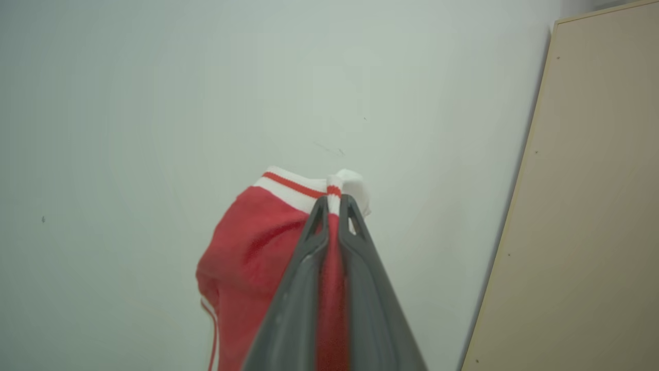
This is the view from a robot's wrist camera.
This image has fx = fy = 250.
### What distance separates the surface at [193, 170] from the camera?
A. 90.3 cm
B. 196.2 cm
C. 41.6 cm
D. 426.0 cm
C

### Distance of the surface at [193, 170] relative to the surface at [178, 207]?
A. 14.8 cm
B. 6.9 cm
B

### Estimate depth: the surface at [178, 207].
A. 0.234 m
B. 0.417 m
B

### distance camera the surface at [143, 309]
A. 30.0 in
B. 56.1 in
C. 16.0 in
C

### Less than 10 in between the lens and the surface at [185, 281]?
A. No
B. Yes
A

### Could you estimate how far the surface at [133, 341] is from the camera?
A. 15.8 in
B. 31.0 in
A

